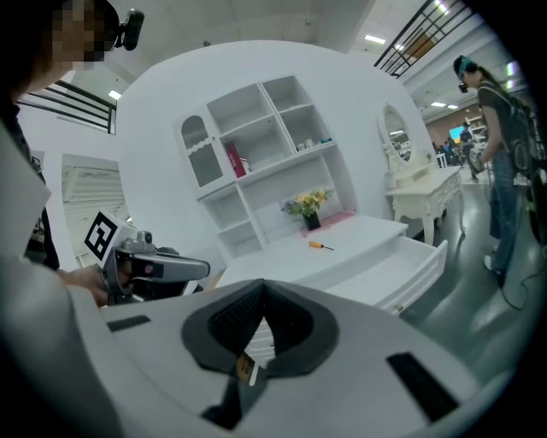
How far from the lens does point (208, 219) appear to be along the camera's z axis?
83.6 cm

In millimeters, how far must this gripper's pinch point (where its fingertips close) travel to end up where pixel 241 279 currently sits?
602

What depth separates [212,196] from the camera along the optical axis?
0.832m

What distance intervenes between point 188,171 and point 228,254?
645 millimetres

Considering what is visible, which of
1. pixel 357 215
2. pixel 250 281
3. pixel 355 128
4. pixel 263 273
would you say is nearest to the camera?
pixel 250 281

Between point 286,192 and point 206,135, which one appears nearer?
point 206,135

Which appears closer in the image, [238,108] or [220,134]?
[220,134]

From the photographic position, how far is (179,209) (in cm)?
107.0

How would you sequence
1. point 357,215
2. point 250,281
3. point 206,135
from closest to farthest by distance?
point 250,281
point 206,135
point 357,215

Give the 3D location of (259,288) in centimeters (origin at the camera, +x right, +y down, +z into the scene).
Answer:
(-0.7, 5.7, 9.9)

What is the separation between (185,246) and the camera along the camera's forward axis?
1121 mm

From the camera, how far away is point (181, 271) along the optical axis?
0.146m

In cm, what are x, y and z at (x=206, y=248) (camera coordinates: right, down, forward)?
(-57.2, 26.9, 111.5)

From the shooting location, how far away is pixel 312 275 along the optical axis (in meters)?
0.465

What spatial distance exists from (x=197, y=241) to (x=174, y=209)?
38.0 centimetres

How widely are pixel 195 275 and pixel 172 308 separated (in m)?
0.117

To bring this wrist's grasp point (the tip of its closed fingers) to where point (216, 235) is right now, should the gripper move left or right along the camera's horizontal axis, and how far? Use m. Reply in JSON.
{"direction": "left", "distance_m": 0.346}

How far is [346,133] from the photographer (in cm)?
93.5

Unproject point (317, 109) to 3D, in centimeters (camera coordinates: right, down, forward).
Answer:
(33.3, -74.2, 69.0)

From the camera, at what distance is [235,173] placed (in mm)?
835

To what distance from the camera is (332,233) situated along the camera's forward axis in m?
0.740

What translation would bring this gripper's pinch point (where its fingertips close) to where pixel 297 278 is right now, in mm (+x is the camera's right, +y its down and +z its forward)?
(123, 180, 370)

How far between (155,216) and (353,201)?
5.927 ft

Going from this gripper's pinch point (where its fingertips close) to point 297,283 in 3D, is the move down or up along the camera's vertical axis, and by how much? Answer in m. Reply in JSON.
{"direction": "down", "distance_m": 0.201}

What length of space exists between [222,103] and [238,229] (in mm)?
1025

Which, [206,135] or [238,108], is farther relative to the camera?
[238,108]

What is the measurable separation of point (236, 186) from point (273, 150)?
46.6 centimetres
